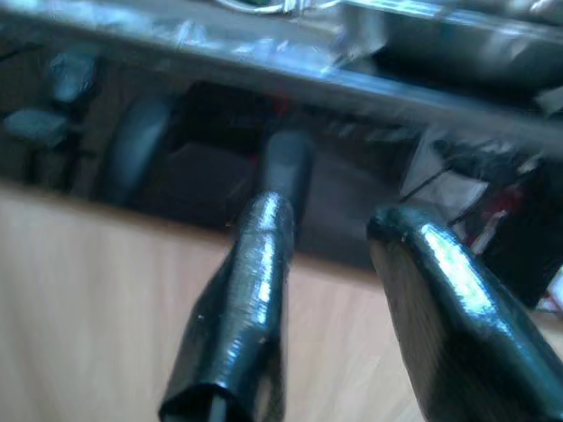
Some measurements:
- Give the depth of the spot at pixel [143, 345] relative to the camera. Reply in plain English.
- Measured from the camera, the spot at pixel [143, 345] is 31.9 cm away.
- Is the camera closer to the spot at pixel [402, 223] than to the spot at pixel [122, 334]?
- yes
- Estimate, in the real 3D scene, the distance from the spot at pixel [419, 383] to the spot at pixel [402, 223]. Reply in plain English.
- A straight line from the spot at pixel [419, 383] to the spot at pixel [402, 223] would be 3.2 cm long.
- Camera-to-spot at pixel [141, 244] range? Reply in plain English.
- Looking through the camera, the spot at pixel [141, 244] is about 25.8 cm away.
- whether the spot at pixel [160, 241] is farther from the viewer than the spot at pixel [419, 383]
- yes
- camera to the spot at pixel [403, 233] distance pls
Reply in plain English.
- From the viewpoint of this photo, the spot at pixel [403, 233] is 7.5 cm away.
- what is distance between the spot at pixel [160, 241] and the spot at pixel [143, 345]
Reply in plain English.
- The direct distance between the spot at pixel [160, 241] and the spot at pixel [143, 345] works out to 12.3 cm.
